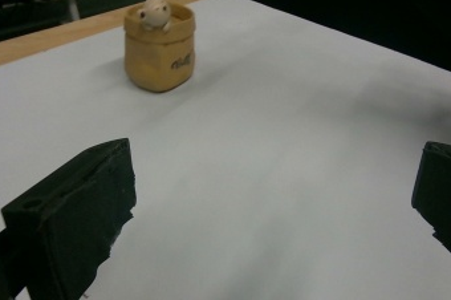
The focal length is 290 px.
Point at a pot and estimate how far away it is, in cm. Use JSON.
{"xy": [161, 47], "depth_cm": 30.1}
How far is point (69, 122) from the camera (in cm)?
28.3
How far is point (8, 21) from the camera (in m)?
1.647
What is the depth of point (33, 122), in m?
0.277
